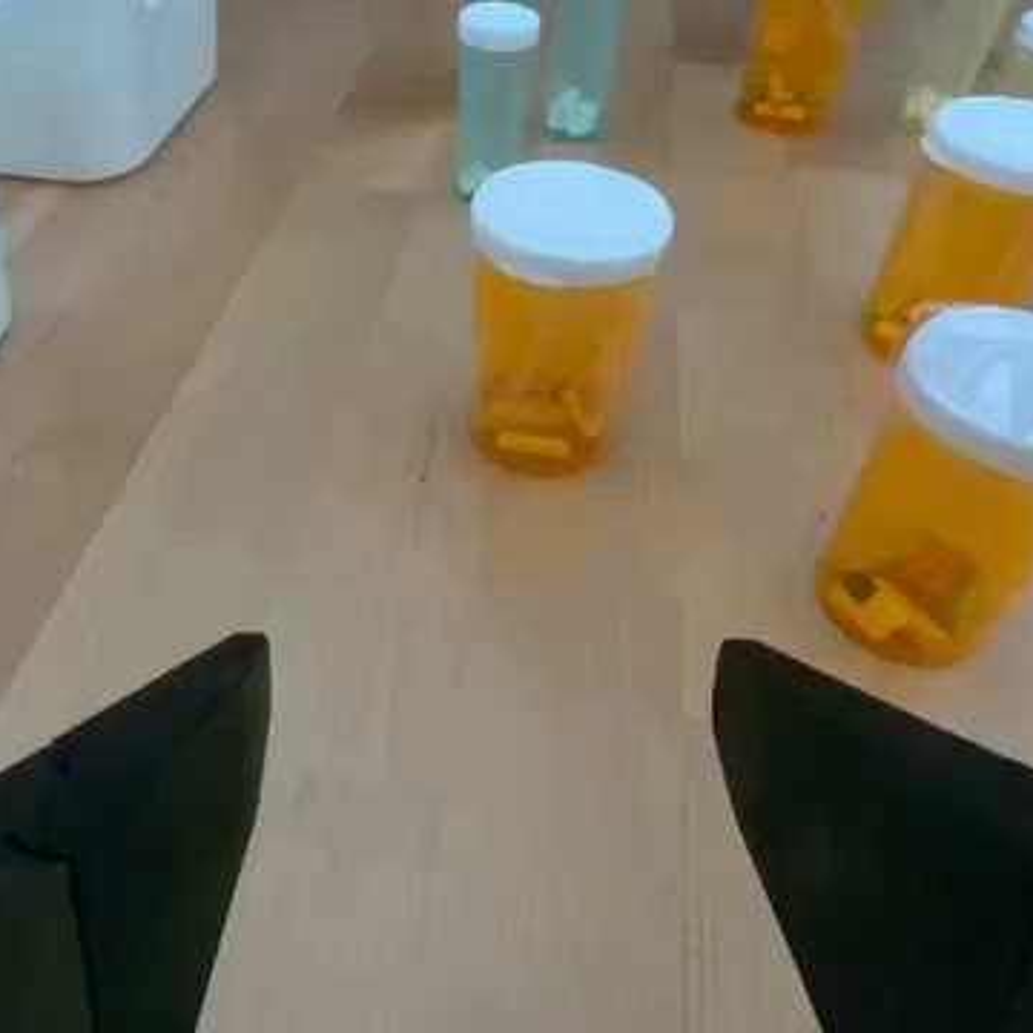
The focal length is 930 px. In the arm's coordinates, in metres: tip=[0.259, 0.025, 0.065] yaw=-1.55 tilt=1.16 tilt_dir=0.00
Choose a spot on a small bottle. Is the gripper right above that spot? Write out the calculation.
Small bottle: pixel (494, 127)
Where the gripper would land: (447, 954)
Gap right in the picture ~ 0.023 m
Gap up in the picture ~ 0.271 m
Picture right, in the arm's axes = (cos(yaw), sin(yaw)) = (cos(-1.55), sin(-1.55)) = (0.021, -1.000)
Picture up, in the arm's axes = (-sin(yaw), cos(yaw)) = (1.000, 0.021)
Move = gap right * picture right + gap up * picture up = 0.023 * (0.021, -1.000) + 0.271 * (1.000, 0.021) = (0.271, -0.017) m
Goal = tip + move = (0.259, 0.025) + (0.271, -0.017) = (0.530, 0.008) m
Distance to move = sqrt(0.271**2 + (-0.017)**2) = 0.272 m
Lined up (within 0.02 m)? 0.272 >= 0.02, so no
